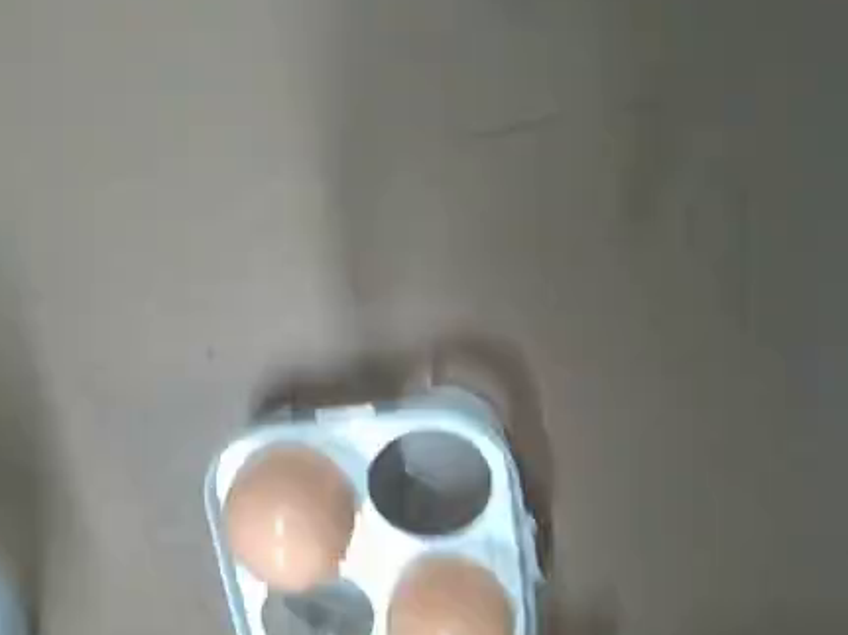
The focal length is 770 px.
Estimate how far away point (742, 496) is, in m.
0.27
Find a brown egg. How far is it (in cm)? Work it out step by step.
Position in the image: (449, 624)
Edges: (388, 628), (512, 628)
Apparent span = 512 - 388 = 124 px
Actual span: about 4.0 cm
Distance = focal length * actual span / apparent span = 770 * 4.0 / 124 = 24.8 cm
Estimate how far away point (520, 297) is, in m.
0.26
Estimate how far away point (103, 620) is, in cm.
31.6
